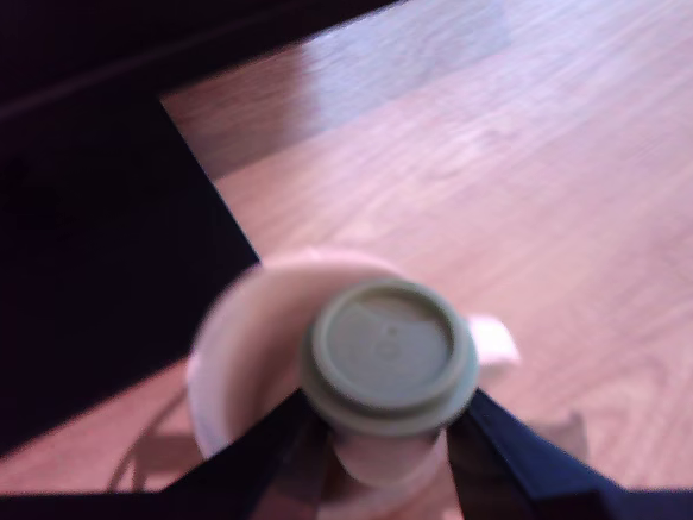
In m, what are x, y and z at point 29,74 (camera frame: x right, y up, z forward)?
(-0.088, 0.052, 0.153)

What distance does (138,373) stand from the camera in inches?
9.70

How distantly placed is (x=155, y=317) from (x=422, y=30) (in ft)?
0.851

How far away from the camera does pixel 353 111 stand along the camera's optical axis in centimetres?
33.3

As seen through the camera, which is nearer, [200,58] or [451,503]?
[200,58]

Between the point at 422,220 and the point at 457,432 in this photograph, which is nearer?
the point at 457,432

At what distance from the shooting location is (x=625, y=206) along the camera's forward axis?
0.293 m

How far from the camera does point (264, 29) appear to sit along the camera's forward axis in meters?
0.179

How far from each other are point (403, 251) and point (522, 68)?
0.163 meters

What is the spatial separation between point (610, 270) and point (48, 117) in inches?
9.92

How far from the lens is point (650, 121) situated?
324 mm

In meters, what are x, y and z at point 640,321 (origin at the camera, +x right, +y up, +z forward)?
(0.141, -0.030, 0.258)

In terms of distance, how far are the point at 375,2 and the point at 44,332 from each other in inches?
8.11

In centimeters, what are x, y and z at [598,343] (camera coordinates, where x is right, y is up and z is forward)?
(11.8, -3.9, 25.2)

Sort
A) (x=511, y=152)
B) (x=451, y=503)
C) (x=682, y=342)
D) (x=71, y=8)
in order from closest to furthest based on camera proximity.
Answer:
(x=71, y=8) → (x=451, y=503) → (x=682, y=342) → (x=511, y=152)

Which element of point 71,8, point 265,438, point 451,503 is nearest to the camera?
point 265,438

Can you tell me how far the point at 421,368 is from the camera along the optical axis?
92 mm

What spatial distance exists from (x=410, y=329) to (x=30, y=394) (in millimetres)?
214

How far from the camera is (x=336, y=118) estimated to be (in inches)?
12.99

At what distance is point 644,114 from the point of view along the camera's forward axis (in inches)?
12.89

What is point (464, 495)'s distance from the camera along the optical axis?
0.109m

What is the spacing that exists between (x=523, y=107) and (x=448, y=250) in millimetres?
117
